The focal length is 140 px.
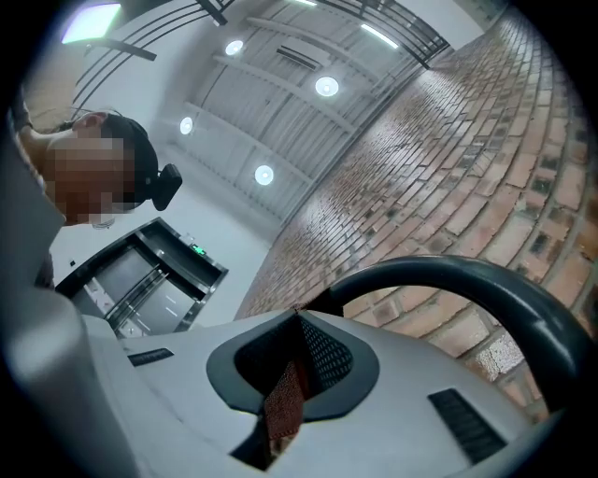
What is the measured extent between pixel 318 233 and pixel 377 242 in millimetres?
628

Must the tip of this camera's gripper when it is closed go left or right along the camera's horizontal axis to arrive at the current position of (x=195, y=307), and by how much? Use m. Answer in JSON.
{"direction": "left", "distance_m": 1.664}

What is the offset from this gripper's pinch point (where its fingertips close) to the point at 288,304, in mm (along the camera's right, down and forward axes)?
(-56, 306, 614)

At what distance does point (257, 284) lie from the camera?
2013 millimetres

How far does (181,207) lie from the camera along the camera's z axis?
2.792 meters

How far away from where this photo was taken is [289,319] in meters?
0.098

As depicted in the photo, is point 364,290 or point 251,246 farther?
point 251,246

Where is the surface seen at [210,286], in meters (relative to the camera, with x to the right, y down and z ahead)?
(-1.624, 0.867, 2.252)

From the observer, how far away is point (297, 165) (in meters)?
3.918

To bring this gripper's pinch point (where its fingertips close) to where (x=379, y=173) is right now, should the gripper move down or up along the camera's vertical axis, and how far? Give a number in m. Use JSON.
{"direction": "up", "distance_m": 0.437}

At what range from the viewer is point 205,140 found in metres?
3.690

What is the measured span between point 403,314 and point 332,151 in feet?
14.238

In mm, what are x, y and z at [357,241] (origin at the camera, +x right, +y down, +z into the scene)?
(231, 11, 542)

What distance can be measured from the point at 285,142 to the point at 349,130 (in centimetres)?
187.4

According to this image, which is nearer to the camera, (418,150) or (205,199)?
(418,150)

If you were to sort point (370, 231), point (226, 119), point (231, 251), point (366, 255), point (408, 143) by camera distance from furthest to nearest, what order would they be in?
point (226, 119) → point (231, 251) → point (408, 143) → point (370, 231) → point (366, 255)

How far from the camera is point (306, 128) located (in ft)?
11.178

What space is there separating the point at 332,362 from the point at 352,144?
12.663ft

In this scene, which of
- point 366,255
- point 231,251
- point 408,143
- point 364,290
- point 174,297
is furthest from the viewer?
point 231,251

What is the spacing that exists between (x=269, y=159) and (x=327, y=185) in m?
2.733

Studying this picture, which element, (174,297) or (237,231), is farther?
(237,231)

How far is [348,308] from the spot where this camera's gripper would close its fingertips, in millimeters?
336

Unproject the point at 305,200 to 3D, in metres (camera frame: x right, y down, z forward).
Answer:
(0.153, -1.117, 4.000)

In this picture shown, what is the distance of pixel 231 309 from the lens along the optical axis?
2155mm

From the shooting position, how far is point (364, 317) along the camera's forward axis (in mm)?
303

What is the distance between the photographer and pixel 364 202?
0.683 meters

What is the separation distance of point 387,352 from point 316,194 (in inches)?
105.17
